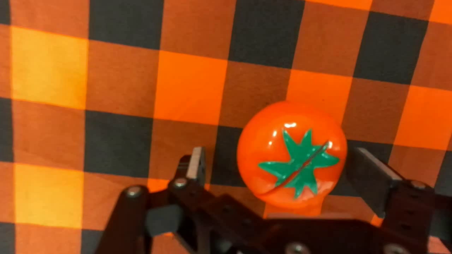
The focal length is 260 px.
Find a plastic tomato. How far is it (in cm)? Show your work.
Position in the image: (292, 147)
Opposite edges: (241, 133), (339, 177)
Size in pixels = √((339 - 241)² + (177 - 133)²) = 107 px
Real size ≈ 5.7 cm
Depth = focal length × real size / size in pixels = 260 × 5.7 / 107 = 13.9 cm
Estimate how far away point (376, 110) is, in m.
0.17
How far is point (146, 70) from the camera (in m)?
0.15
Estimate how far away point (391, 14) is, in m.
0.16
